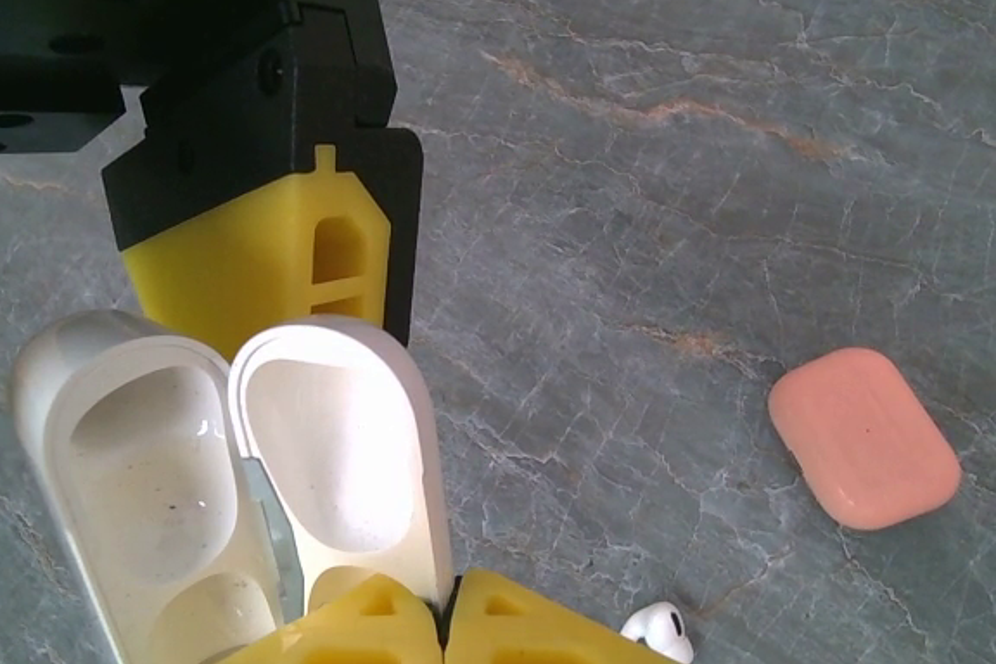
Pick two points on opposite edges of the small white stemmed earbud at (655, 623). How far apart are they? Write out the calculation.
Physical size ≈ 1.9 cm
Edges: (635, 614), (689, 640)
Size in the image = √((689 − 635)² + (640 − 614)²) = 60 px
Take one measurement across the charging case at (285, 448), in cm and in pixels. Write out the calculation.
Physical size ≈ 4.2 cm
Edges: (67, 539), (426, 391)
Size in the image = √((426 − 67)² + (539 − 391)²) = 388 px
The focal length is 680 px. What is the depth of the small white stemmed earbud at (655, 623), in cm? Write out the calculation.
Distance from the camera = focal length × physical size / size in the image = 680 × 1.9 / 60 = 21.5 cm
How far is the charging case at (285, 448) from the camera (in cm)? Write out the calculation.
Distance from the camera = focal length × physical size / size in the image = 680 × 4.2 / 388 = 7.4 cm
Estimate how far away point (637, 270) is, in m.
0.29
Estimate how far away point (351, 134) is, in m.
0.10
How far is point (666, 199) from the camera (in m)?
0.29
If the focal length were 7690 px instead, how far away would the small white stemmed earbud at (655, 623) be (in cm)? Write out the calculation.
Distance from the camera = focal length × physical size / size in the image = 7690 × 1.9 / 60 = 243.5 cm
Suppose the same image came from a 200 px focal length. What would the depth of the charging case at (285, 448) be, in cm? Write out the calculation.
Distance from the camera = focal length × physical size / size in the image = 200 × 4.2 / 388 = 2.2 cm
